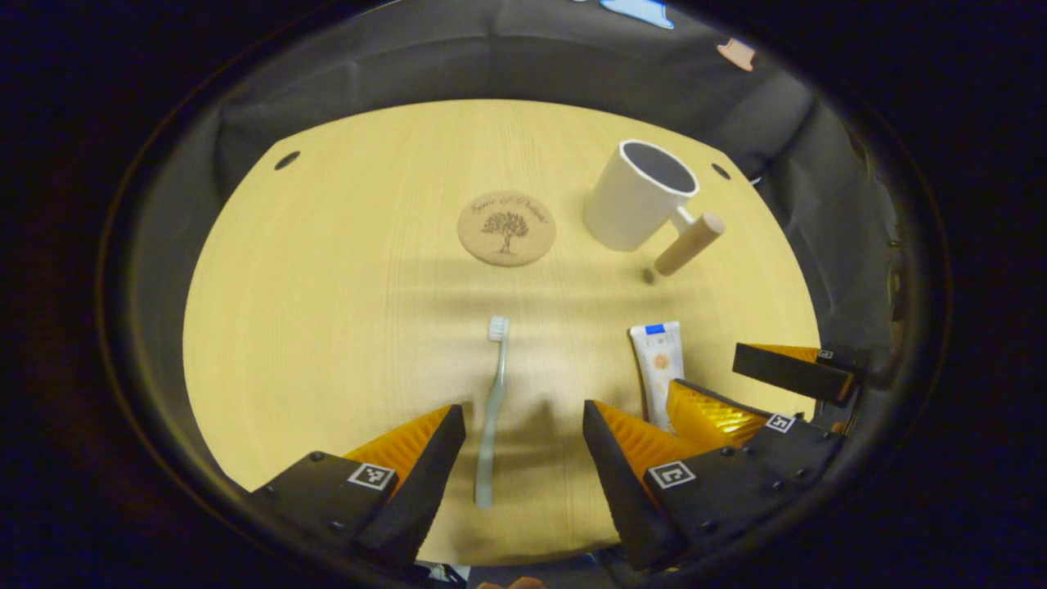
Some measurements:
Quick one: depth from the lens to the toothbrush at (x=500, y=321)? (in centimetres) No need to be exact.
19 cm
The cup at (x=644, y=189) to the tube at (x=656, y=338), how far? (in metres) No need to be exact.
0.14 m
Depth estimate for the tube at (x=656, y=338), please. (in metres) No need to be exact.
0.20 m
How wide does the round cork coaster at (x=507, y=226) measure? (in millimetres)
87 mm
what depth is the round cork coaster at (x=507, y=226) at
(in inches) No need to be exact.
9 in
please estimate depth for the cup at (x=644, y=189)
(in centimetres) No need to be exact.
16 cm
